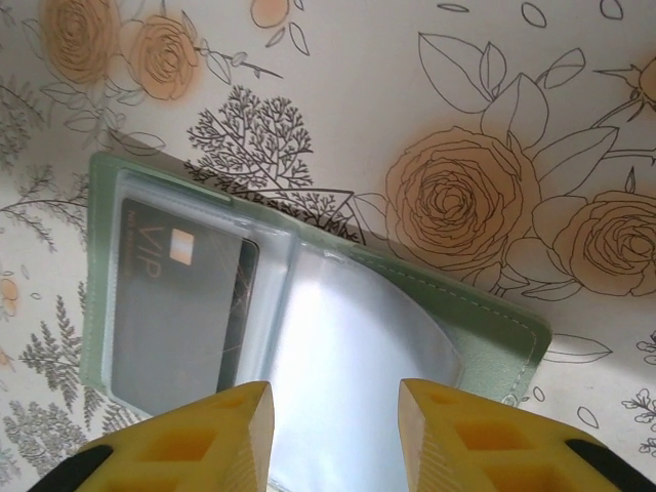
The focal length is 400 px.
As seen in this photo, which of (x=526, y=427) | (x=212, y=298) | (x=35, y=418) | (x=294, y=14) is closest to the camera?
(x=526, y=427)

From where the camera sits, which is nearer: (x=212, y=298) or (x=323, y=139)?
(x=323, y=139)

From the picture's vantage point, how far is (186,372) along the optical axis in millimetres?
155

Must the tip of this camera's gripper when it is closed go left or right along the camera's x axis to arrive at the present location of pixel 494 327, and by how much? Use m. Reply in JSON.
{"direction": "right", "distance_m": 0.045}

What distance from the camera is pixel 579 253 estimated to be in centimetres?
10.1

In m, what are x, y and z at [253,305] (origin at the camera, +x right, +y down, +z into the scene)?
(-0.026, 0.020, 0.134)

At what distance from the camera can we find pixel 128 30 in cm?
13.6

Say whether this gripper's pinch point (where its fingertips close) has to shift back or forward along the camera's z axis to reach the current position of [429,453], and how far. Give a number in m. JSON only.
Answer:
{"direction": "back", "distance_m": 0.024}

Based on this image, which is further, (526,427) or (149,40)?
(149,40)

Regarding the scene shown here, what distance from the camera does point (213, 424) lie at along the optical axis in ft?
0.232

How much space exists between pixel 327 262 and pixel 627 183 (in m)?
0.080

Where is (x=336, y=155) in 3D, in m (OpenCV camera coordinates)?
(0.002, -0.027, 0.119)

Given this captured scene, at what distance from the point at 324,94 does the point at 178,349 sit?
0.352 feet

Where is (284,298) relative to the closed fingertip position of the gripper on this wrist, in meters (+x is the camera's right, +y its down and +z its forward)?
(-0.016, -0.018, 0.037)

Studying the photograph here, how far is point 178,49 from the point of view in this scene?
0.131 metres

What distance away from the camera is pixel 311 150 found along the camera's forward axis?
4.78 inches

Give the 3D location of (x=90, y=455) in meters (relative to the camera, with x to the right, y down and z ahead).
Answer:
(-0.037, 0.033, 0.062)

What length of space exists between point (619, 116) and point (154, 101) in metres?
0.139

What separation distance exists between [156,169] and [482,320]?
0.395 ft

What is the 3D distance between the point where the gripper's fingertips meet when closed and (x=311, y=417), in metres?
0.053

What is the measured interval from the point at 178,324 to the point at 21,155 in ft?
0.343

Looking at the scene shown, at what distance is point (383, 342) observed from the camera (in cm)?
12.3

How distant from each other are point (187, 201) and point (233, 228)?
0.068ft

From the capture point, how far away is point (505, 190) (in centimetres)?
10.4

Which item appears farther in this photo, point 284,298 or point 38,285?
point 38,285

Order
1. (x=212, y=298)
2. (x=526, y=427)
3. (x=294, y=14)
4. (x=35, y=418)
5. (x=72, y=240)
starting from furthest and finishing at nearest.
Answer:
(x=35, y=418) → (x=72, y=240) → (x=212, y=298) → (x=294, y=14) → (x=526, y=427)

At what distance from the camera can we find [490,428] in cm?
7.1
